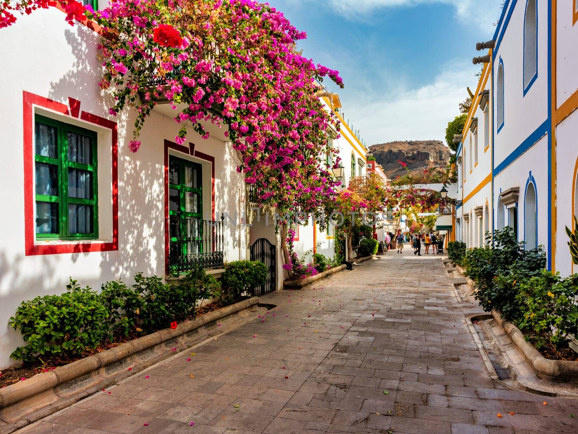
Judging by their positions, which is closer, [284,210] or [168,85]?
[168,85]

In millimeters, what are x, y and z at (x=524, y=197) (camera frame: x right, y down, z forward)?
(4271, -347, 7695)

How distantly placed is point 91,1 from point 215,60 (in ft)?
6.73

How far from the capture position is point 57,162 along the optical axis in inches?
221

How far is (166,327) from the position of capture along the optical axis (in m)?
6.48

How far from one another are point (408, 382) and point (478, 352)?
74.3 inches

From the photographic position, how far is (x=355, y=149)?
25420mm

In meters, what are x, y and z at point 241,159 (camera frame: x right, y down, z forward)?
(-1.14, -1.39, 10.39)

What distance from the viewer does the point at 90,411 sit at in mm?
4222

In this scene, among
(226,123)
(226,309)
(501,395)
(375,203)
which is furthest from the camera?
(375,203)

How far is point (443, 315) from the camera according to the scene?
895cm

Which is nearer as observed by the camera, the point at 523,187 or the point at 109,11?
the point at 109,11

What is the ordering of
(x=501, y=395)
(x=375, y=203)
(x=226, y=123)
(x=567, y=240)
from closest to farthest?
1. (x=501, y=395)
2. (x=567, y=240)
3. (x=226, y=123)
4. (x=375, y=203)

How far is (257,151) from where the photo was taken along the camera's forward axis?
7846 mm

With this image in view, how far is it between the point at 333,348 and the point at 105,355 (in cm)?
314

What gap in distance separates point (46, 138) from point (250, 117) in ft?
9.43

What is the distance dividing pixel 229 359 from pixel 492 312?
525 centimetres

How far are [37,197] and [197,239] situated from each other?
3.43m

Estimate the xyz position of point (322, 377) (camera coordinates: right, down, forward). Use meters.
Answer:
(0.41, 1.93, 5.16)

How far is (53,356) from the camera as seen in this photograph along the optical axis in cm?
480

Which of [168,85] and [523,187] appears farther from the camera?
[523,187]

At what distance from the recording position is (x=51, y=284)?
17.3 feet

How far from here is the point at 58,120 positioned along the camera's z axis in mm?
5620
